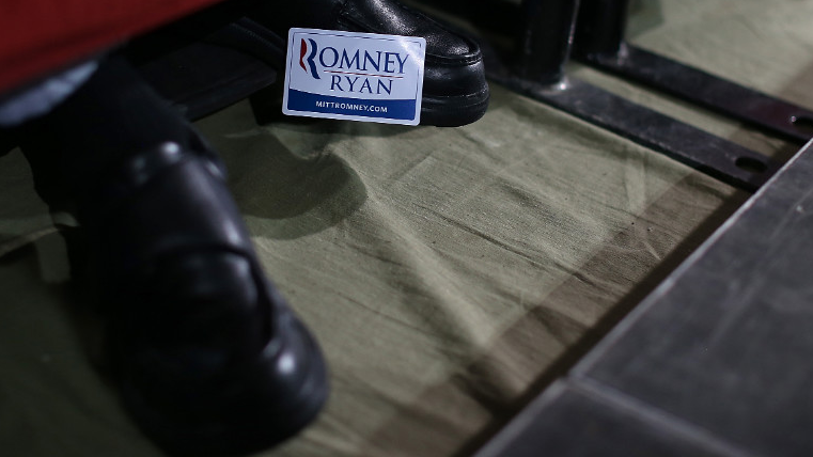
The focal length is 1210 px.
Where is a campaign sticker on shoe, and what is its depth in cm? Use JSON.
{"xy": [354, 76], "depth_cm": 99.7}
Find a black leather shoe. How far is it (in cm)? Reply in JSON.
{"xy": [382, 15], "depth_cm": 100.1}
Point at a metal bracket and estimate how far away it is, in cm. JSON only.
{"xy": [710, 93], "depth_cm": 118.4}
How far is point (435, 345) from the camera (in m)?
0.87
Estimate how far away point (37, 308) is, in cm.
87.1
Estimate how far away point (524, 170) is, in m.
1.04
